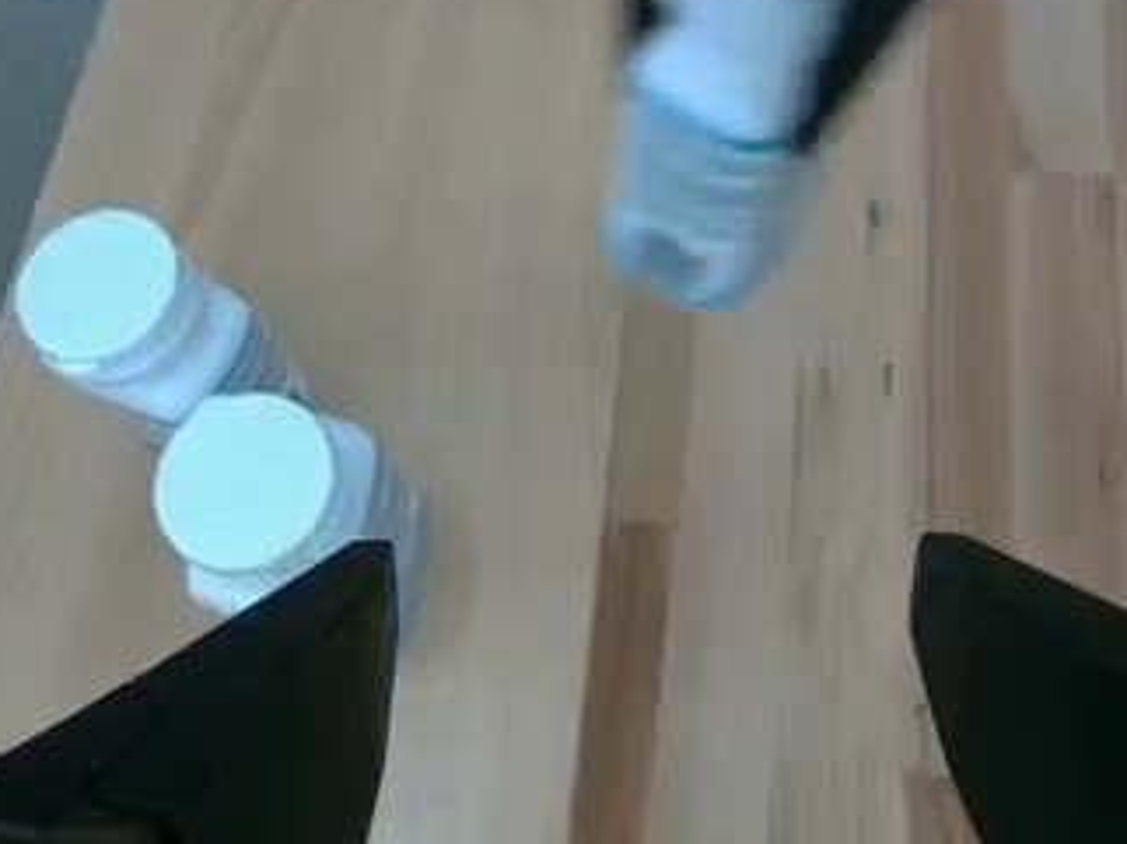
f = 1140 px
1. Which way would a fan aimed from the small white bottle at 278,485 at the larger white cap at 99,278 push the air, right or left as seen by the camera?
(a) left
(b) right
a
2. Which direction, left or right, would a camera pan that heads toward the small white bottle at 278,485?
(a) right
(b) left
b
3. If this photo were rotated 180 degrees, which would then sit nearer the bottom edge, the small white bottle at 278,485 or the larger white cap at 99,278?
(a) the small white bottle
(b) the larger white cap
b
